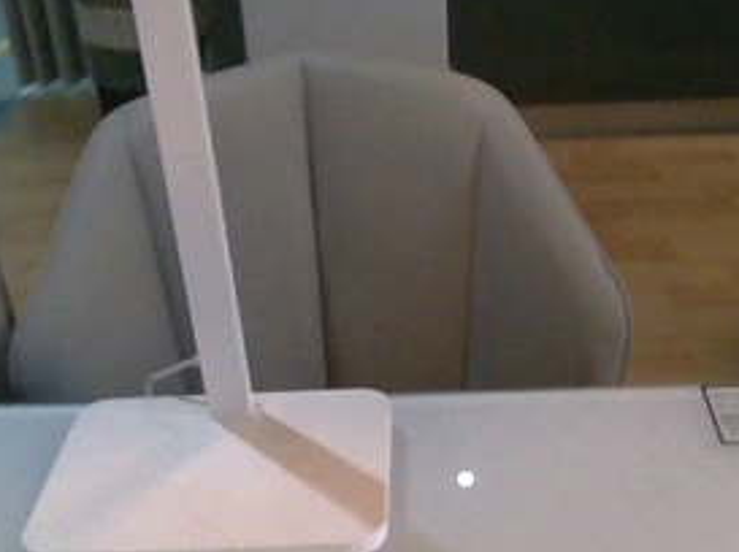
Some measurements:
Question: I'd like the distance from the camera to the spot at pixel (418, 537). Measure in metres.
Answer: 0.68

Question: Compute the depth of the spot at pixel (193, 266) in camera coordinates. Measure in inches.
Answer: 27

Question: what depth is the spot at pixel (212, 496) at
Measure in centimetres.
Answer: 69

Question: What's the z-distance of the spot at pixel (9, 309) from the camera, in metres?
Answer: 0.97

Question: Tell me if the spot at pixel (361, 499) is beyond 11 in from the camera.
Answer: yes

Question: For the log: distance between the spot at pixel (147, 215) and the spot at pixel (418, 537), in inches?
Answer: 16

